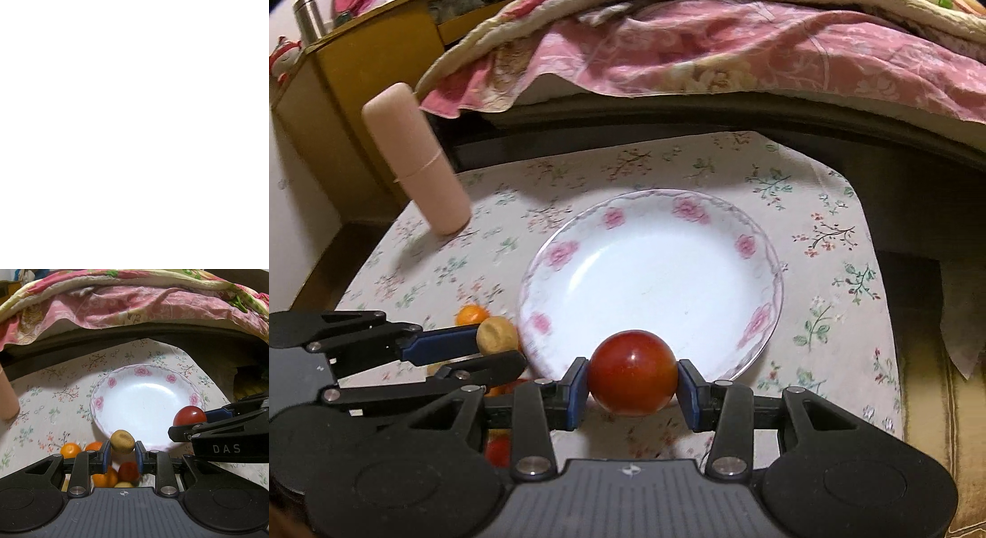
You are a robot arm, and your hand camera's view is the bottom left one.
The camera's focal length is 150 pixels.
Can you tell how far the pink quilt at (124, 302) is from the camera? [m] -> Maybe 0.292 m.
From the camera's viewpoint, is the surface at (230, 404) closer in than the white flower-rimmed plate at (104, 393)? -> yes
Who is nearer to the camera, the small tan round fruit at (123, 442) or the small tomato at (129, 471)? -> The small tan round fruit.
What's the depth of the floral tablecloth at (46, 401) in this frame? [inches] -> Around 10.6 in.
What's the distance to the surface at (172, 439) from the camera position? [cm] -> I'd say 16.6 cm.
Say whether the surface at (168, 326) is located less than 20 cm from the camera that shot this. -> no
